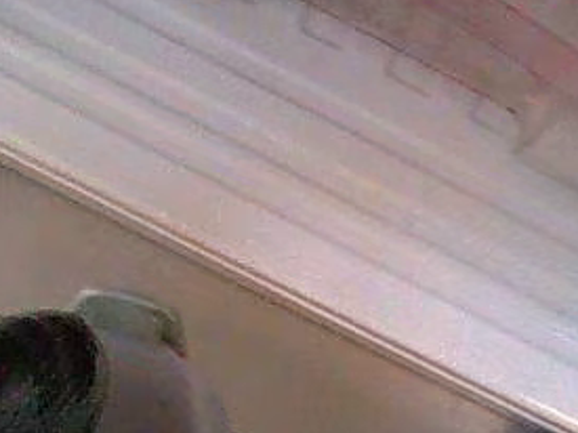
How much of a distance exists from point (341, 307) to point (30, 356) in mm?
380

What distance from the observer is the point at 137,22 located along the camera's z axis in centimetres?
46.2

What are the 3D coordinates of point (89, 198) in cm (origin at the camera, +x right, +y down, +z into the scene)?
(-10.7, -0.9, 45.5)

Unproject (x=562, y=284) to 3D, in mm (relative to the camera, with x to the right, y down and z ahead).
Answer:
(152, 39, 473)

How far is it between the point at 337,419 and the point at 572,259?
7.24 inches

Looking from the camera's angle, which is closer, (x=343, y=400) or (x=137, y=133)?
(x=137, y=133)

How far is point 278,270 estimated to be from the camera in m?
0.456

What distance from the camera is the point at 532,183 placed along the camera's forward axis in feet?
1.560

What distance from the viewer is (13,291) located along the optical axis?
1.764 feet

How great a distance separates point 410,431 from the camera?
1.823ft

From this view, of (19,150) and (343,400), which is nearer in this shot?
(19,150)

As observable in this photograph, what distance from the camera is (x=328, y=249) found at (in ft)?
1.511

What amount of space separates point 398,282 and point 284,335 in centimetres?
11.3

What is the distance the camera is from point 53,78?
45.5 centimetres

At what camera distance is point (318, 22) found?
46.9 cm

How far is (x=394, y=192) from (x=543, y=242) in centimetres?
8.9

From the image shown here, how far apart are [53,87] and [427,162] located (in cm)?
20.5

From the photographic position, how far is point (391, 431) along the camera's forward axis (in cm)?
55.4

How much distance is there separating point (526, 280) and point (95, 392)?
400 mm

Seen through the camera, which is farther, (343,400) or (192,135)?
(343,400)

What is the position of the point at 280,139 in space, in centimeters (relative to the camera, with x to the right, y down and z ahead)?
(-0.5, -4.1, 46.4)
